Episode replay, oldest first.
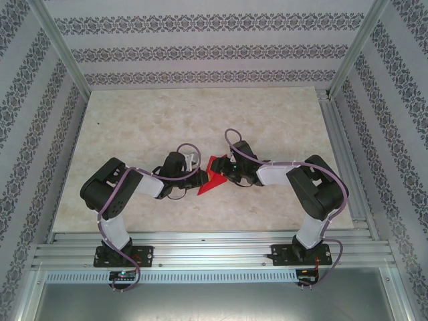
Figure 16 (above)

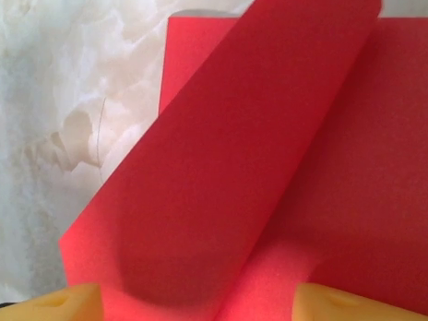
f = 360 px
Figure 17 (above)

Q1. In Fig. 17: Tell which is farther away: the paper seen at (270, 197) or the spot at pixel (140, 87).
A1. The spot at pixel (140, 87).

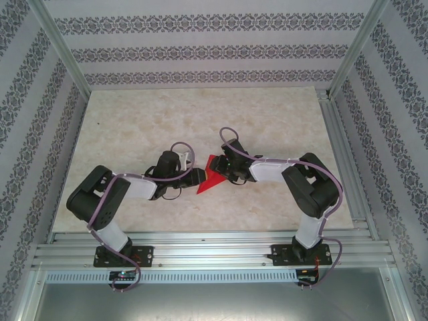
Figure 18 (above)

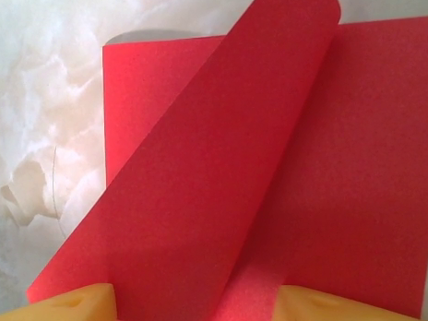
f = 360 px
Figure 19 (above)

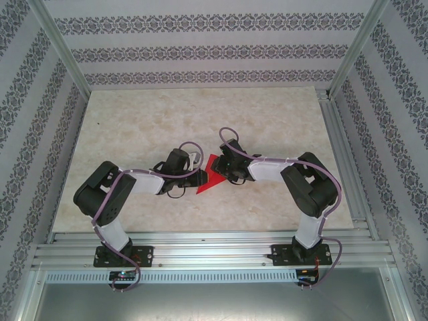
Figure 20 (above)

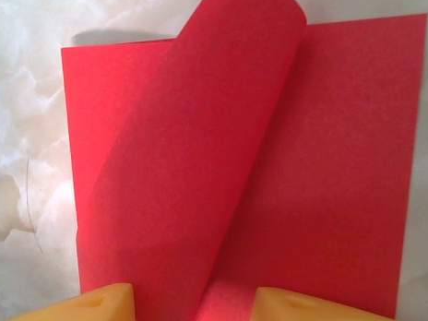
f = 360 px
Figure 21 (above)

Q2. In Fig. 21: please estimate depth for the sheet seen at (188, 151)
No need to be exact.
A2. 0.08 meters.

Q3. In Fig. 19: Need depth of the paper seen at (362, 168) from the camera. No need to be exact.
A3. 0.08 meters.

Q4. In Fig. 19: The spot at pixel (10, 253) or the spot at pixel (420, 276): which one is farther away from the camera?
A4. The spot at pixel (10, 253).

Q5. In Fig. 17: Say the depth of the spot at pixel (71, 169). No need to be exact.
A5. 0.17 meters.

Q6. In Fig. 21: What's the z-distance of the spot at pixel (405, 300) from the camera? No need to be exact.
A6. 0.07 meters.

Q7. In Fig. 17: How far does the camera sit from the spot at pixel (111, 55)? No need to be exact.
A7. 0.14 meters.

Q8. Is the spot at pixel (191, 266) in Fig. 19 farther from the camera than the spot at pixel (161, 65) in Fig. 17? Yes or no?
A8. No.

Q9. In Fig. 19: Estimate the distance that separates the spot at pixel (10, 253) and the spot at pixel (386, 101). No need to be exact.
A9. 0.17 meters.

